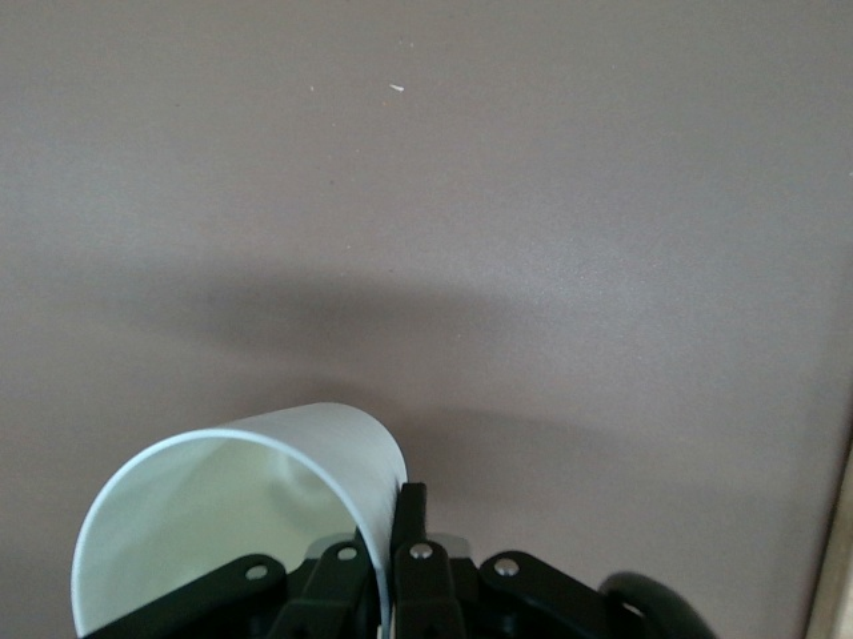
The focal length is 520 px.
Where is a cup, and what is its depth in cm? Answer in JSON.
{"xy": [273, 482], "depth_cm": 19.7}
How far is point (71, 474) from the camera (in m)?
0.252
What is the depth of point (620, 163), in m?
0.228
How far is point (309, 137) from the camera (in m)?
0.238
